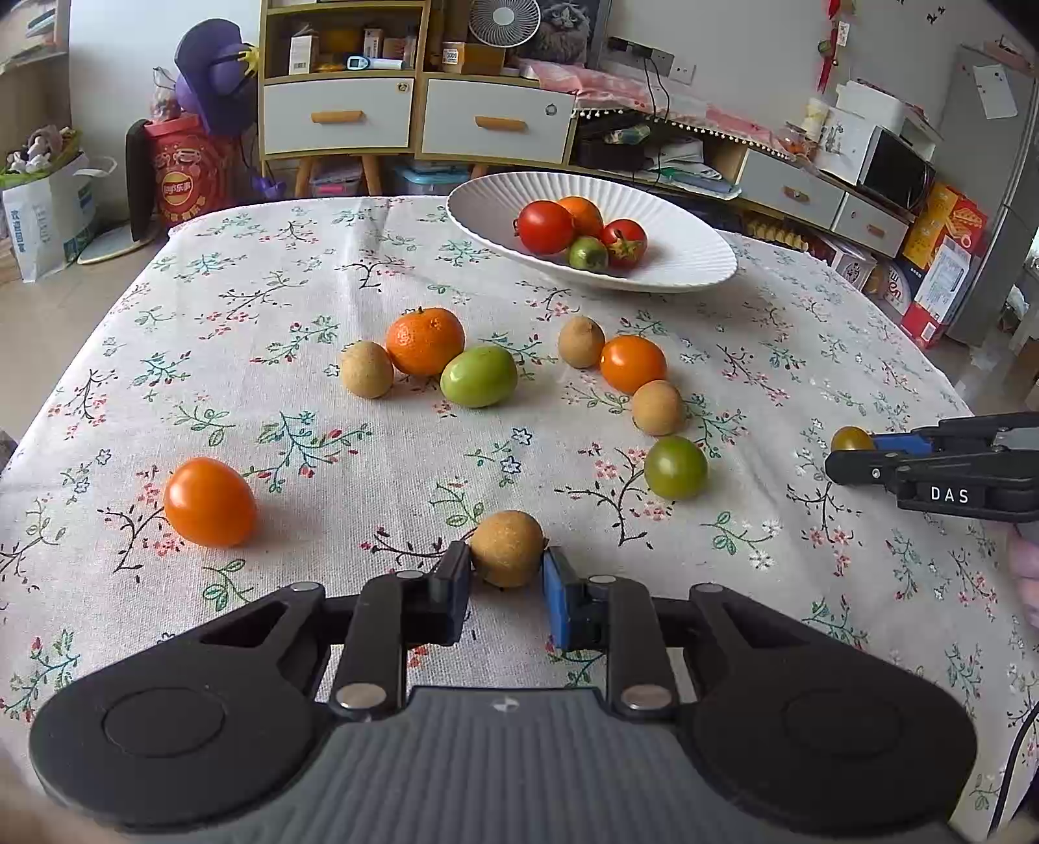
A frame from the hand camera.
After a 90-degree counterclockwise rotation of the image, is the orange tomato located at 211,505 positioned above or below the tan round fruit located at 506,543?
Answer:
below
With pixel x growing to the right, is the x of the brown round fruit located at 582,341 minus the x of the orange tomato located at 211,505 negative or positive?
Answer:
positive
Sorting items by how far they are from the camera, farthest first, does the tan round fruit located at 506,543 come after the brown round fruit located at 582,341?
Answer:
yes
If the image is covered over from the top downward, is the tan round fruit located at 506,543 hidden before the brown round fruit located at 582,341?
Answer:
no
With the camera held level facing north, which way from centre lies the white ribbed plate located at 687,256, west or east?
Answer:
east
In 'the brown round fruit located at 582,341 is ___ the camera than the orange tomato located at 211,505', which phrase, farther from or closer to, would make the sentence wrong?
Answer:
closer to
